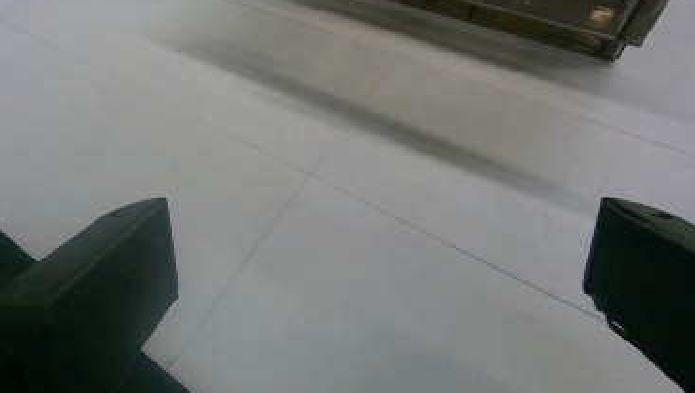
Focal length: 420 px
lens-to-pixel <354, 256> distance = 0.19 metres.
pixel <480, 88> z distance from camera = 0.22 metres.
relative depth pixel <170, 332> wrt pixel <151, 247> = 0.10 metres.
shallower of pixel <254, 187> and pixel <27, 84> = Pixel <254, 187>.
